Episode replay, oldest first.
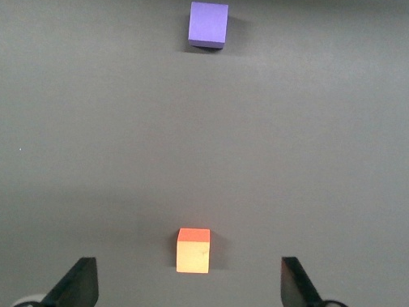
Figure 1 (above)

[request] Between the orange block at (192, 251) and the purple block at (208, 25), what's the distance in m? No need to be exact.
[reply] 0.40
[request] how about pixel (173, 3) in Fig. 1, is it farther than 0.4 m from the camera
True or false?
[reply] True
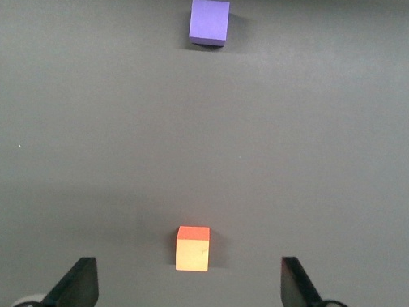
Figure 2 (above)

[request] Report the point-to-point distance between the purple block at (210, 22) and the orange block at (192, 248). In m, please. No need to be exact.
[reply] 0.40
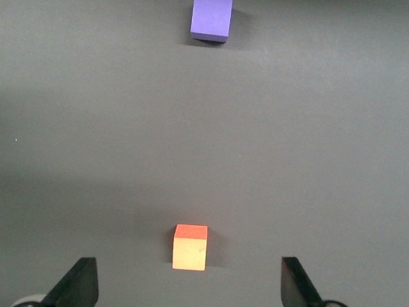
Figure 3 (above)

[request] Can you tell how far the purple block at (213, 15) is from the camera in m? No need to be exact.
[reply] 0.50
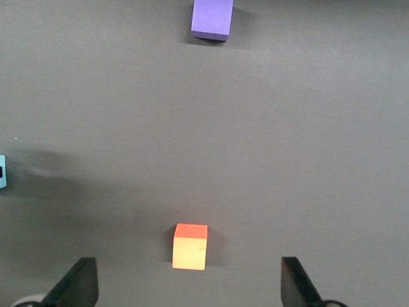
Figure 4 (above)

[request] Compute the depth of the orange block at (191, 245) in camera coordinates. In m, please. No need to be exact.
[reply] 0.57
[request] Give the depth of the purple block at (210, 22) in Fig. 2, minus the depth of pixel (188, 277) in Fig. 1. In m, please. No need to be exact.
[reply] -0.13
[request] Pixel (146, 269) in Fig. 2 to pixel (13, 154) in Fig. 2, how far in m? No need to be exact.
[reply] 0.36
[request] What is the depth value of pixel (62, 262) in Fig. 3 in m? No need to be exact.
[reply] 0.65
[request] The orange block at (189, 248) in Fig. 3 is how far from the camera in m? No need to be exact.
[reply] 0.57
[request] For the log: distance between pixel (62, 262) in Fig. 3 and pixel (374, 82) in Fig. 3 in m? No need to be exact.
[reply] 0.71
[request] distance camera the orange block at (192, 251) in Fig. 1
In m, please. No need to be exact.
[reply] 0.58
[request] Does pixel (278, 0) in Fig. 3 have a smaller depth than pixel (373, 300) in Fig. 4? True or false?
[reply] True
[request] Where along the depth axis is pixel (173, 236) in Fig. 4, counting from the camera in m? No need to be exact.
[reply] 0.63
